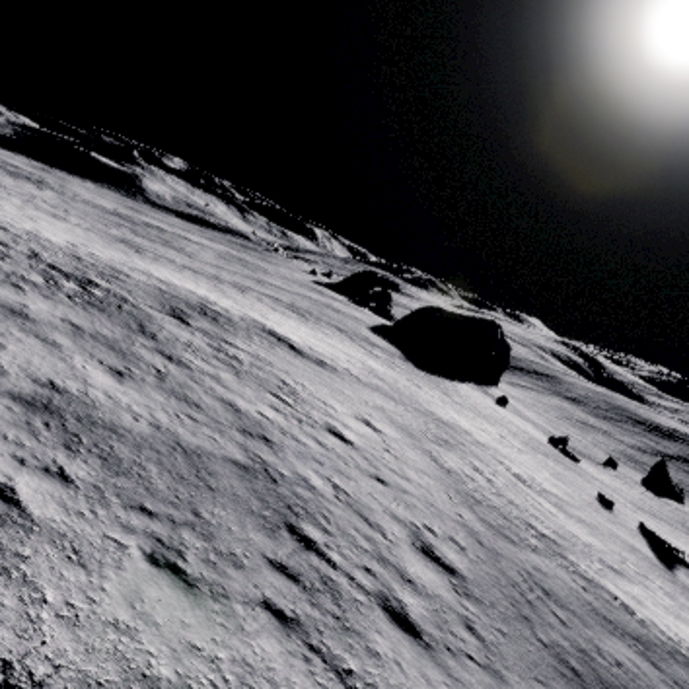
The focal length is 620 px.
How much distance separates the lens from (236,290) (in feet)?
142

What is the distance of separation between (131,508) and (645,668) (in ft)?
38.9

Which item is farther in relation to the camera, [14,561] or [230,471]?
[230,471]

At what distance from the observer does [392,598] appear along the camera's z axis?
1098 cm

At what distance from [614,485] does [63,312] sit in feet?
150

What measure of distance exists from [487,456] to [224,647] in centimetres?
2041

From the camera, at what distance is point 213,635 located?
795 cm

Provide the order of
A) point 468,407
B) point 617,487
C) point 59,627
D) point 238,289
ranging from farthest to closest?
1. point 617,487
2. point 238,289
3. point 468,407
4. point 59,627

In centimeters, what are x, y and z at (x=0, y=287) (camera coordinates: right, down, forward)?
(-922, -148, 1768)

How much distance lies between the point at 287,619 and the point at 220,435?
5690 mm

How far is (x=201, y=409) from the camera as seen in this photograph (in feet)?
49.4

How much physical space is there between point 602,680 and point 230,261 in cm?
6715

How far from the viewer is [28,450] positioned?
9.89m

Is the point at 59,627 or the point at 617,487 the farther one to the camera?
the point at 617,487

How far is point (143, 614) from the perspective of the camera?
7.69 metres

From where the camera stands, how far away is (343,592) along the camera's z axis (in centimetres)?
1032

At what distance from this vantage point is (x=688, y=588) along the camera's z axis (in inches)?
961

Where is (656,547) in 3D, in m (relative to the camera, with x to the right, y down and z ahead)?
(15.64, 10.23, 29.60)

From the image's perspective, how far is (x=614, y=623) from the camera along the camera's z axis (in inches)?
590

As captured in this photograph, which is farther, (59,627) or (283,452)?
(283,452)

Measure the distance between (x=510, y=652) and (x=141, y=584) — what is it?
721cm

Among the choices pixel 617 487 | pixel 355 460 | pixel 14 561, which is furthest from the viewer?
pixel 617 487

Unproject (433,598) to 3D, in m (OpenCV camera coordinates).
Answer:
(1.74, 4.97, 11.79)
